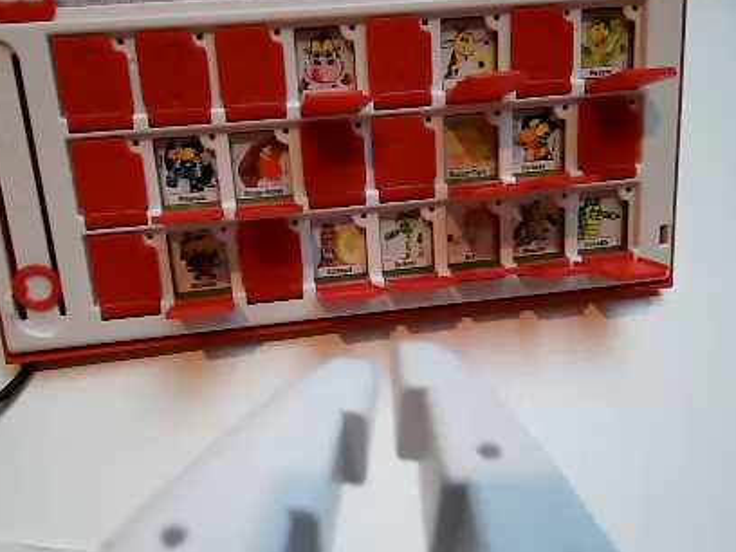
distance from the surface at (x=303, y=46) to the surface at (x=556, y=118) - 11.8 centimetres
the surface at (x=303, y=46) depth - 26.5 centimetres
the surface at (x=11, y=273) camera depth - 25.2 centimetres
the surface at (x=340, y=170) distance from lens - 27.1 centimetres
